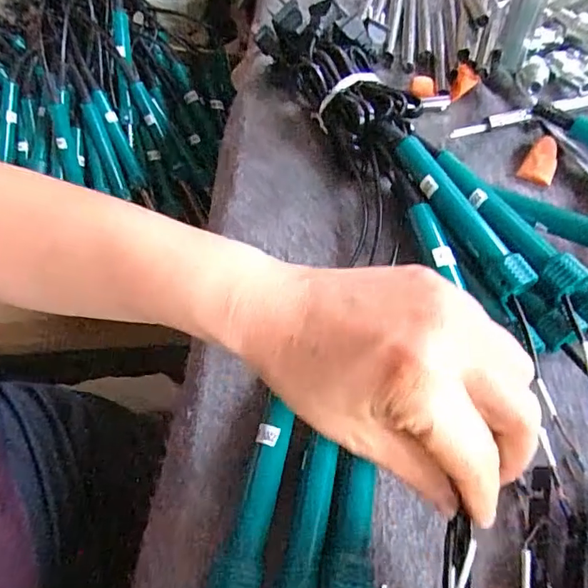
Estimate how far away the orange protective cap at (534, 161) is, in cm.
36.7
